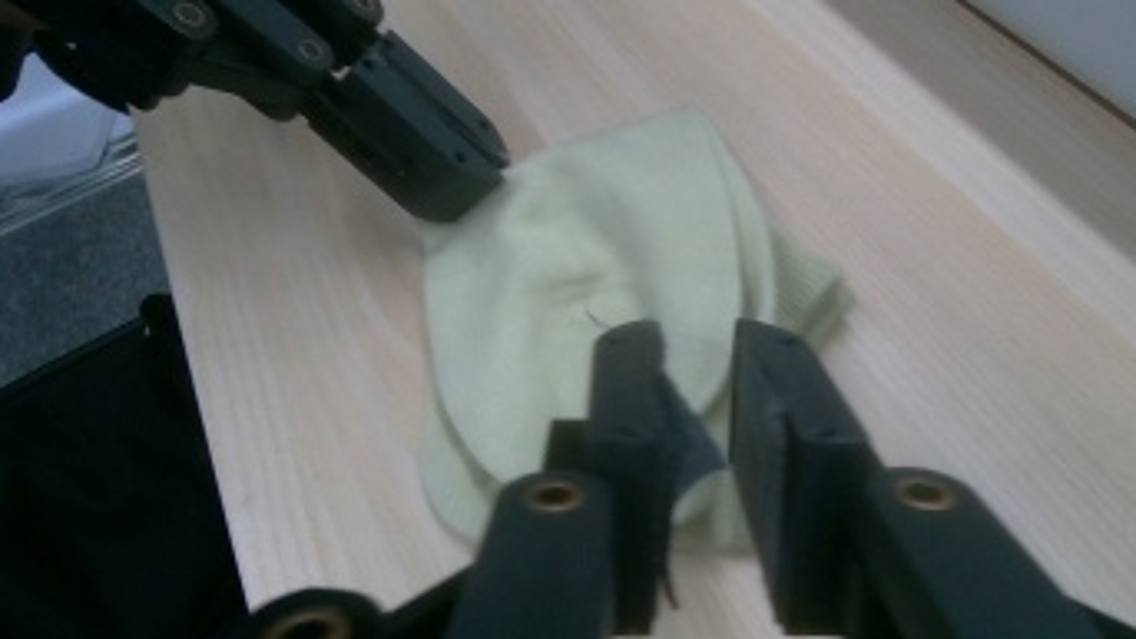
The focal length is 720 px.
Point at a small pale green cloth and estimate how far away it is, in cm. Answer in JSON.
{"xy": [620, 236], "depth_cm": 16.3}
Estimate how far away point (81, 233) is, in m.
1.139
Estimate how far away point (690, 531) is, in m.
0.143
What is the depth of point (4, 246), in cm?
114.2
